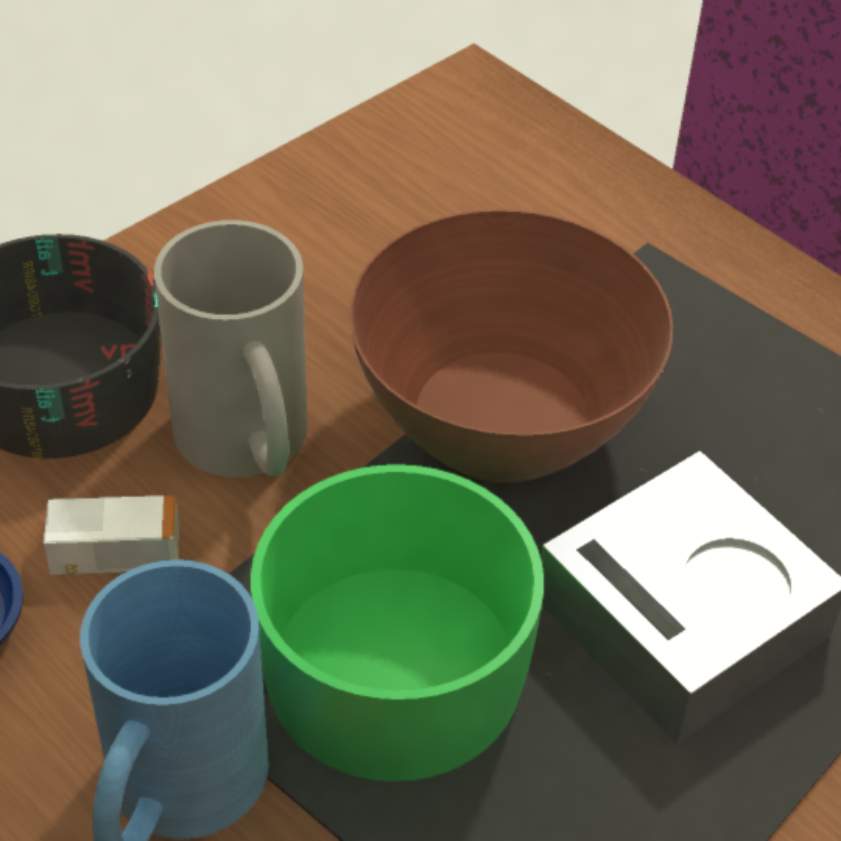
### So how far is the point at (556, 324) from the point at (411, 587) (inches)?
roughly 6.7 inches

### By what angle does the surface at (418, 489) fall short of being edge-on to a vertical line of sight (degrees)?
roughly 1°

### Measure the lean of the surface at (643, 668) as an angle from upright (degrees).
roughly 0°

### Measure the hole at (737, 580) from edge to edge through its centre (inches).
roughly 1.9 inches

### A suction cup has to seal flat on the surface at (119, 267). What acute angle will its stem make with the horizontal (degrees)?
roughly 3°

